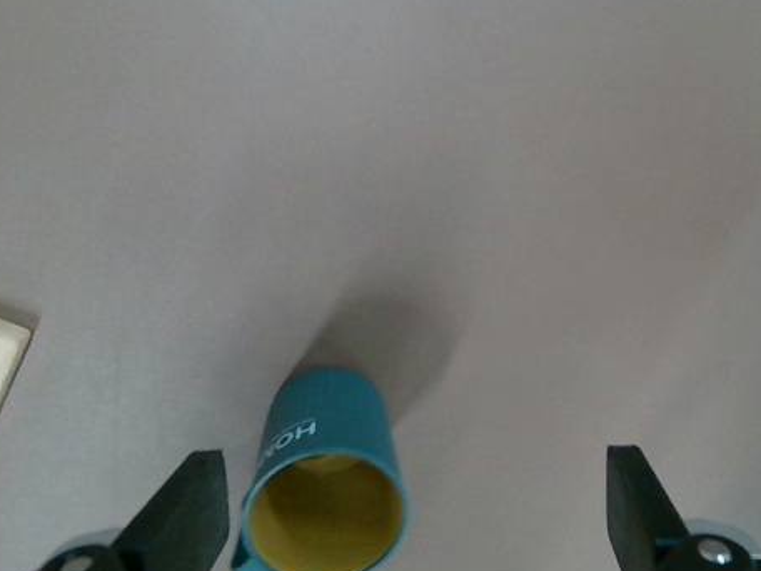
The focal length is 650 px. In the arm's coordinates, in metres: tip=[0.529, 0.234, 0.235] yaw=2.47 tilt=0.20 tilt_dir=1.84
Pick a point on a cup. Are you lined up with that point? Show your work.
Cup: at (322, 480)
Where the gripper would land: (373, 234)
Error right in the picture ≈ -0.037 m
Error up in the picture ≈ -0.145 m
Picture right, in the arm's axes = (cos(yaw), sin(yaw)) = (cos(2.47), sin(2.47)) = (-0.783, 0.622)
Picture up, in the arm's axes = (-sin(yaw), cos(yaw)) = (-0.622, -0.783)
Move = error right × picture right + error up × picture up = -0.037 × (-0.783, 0.622) + (-0.145) × (-0.622, -0.783) = (0.119, 0.091) m
New position = tip + move = (0.529, 0.234) + (0.119, 0.091) = (0.648, 0.325) m
Distance to move = √(0.119² + 0.091²) = 0.150 m
Lined up (within 0.02 m)? 0.150 ≥ 0.02, so no
